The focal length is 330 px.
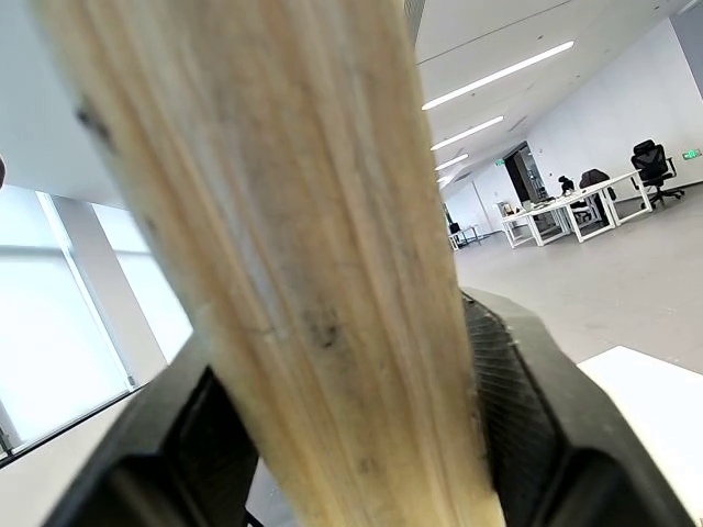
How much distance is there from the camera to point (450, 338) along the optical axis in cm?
6.2

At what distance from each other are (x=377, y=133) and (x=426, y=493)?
0.07 m

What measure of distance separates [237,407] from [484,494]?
0.178 ft

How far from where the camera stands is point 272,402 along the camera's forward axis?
0.201ft

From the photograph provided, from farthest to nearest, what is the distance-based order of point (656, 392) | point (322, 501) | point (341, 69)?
point (656, 392), point (322, 501), point (341, 69)

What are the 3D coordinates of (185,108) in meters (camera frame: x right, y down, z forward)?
(-0.026, -0.025, 0.048)

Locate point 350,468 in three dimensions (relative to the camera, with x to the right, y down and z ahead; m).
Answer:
(-0.003, 0.038, 0.067)

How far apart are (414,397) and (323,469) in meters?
0.02

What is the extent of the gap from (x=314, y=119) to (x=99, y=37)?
3.0cm

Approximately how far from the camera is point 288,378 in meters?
0.06

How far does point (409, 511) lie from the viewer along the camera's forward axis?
71 millimetres

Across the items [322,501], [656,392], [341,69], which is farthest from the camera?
[656,392]

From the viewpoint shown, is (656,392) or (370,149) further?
(656,392)

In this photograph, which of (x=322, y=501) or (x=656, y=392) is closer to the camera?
(x=322, y=501)

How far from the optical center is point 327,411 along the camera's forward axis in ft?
0.20

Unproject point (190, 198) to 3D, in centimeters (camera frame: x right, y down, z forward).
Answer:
(-2.7, -1.3, 5.2)

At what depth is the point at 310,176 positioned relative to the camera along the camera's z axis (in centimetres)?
5.2

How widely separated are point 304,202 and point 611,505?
65 mm

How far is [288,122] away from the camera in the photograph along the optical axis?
5.0 cm

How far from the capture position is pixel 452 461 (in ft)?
0.22

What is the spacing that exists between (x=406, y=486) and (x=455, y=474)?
0.01 metres

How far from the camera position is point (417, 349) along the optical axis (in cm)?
6.0
